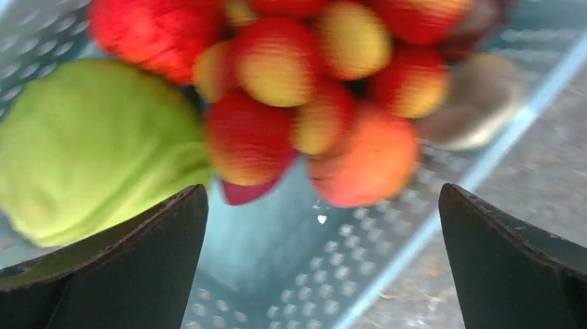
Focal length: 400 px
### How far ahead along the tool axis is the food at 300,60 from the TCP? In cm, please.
About 4.5 cm.

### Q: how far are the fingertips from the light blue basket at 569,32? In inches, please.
I estimate 6.3 in.

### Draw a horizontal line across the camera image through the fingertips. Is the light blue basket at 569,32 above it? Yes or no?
Yes.

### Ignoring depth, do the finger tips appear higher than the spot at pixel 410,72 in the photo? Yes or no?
No.

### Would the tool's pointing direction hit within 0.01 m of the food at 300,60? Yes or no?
No.

